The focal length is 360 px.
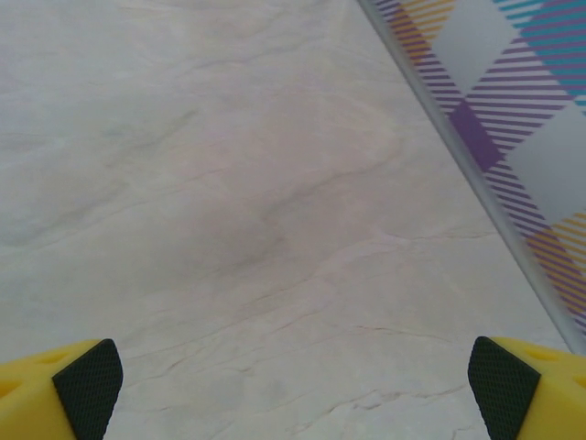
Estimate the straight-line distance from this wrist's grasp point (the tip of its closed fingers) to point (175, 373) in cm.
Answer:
18.3

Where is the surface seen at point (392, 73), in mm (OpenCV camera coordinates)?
(118, -167, 406)

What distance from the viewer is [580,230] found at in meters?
0.344

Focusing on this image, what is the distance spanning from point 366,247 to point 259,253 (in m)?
0.092

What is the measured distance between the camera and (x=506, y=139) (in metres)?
0.394

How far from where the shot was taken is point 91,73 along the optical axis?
336 millimetres

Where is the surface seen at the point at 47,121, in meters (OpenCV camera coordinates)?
(-0.209, -0.086, 0.308)

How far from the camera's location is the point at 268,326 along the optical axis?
266 millimetres

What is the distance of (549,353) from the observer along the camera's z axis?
7.8cm

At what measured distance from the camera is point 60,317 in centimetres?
24.6

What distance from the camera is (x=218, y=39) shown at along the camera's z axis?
383mm

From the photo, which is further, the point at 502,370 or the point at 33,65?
the point at 33,65

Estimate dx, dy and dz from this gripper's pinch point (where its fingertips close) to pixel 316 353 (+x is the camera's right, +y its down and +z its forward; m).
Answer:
(0.019, 0.062, 0.171)

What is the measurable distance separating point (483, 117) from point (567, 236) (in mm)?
157

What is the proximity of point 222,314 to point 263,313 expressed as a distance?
0.030 metres

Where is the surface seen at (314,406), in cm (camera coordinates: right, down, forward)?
(1.8, 12.9, 24.9)

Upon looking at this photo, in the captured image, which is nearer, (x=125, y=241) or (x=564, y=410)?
(x=564, y=410)

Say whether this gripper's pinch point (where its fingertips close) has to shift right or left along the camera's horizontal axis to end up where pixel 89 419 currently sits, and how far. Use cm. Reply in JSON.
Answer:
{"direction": "left", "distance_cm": 4.7}

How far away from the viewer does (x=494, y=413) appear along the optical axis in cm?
8.3

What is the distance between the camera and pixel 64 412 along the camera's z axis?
0.072 meters

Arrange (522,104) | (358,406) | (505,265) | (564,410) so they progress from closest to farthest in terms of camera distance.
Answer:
(564,410)
(358,406)
(505,265)
(522,104)

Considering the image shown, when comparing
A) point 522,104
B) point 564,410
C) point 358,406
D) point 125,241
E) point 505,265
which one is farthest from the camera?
point 522,104

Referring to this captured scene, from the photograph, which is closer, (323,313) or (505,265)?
(323,313)

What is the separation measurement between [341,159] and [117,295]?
0.223 m

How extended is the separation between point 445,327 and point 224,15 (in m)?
0.390

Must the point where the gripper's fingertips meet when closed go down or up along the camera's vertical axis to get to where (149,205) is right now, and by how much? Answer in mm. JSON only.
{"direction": "up", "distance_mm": 48}

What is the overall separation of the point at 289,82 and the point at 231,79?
61 mm
